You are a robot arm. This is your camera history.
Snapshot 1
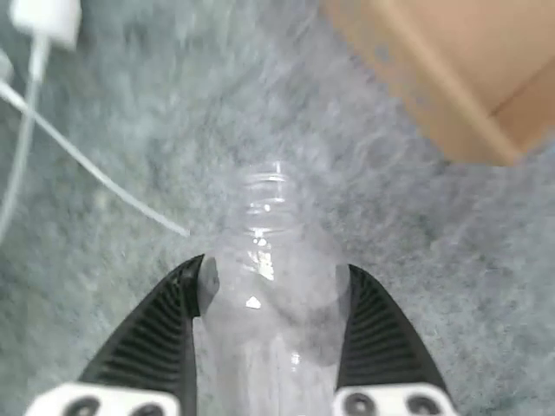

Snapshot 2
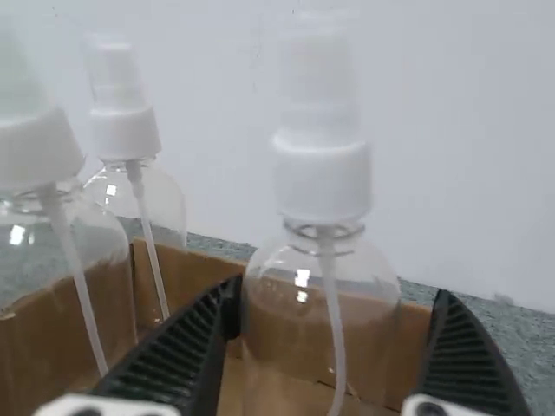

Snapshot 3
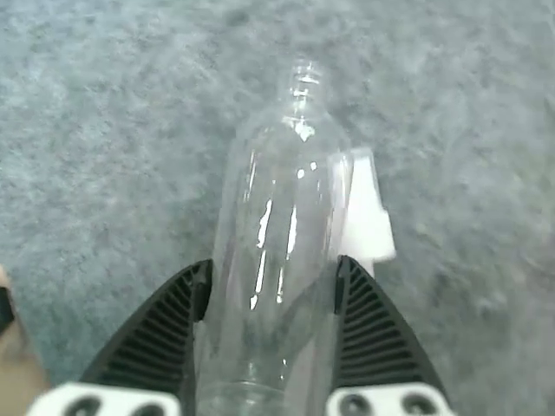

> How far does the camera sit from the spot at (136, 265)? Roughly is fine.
158 mm
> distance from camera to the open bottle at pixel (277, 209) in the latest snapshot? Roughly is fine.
146 mm
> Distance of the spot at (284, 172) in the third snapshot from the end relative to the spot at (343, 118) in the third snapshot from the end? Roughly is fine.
40 mm
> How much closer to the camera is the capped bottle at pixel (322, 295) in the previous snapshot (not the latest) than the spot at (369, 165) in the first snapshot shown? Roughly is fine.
101 mm
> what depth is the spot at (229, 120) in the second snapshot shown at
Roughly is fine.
298 mm
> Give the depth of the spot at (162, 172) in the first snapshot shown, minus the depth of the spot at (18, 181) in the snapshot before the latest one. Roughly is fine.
98 mm
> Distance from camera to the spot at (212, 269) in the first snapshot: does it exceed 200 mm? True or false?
false
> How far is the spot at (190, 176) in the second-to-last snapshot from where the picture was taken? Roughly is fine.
324 mm
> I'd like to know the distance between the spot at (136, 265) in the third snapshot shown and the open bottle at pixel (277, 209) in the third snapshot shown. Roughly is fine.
63 mm
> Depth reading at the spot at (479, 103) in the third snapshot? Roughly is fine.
181 mm
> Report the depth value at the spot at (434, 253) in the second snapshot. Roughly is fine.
271 mm
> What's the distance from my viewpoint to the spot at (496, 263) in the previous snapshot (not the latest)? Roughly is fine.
258 mm
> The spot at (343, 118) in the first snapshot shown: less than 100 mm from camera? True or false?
false
